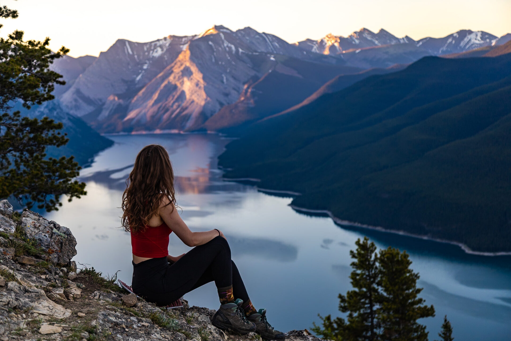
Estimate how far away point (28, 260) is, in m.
7.184
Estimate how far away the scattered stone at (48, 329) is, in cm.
510.5
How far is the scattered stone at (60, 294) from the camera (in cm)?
645.3
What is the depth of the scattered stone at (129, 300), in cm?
660.9
